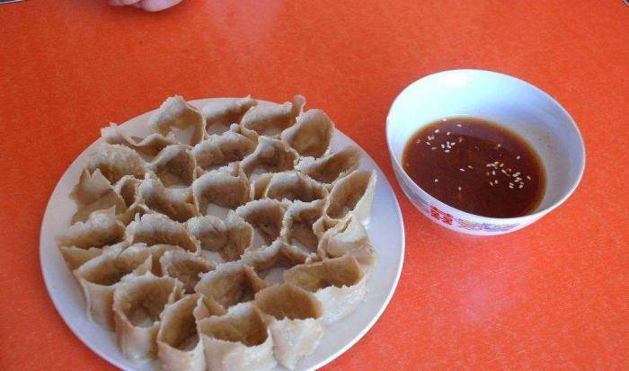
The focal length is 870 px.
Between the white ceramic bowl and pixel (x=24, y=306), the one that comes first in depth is pixel (x=24, y=306).
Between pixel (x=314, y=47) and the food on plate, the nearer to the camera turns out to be the food on plate.
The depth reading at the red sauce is 56 cm.
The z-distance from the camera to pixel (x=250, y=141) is 57 cm.
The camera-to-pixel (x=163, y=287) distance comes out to 49 cm.
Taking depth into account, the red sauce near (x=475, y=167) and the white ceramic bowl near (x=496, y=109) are 5 cm apart.
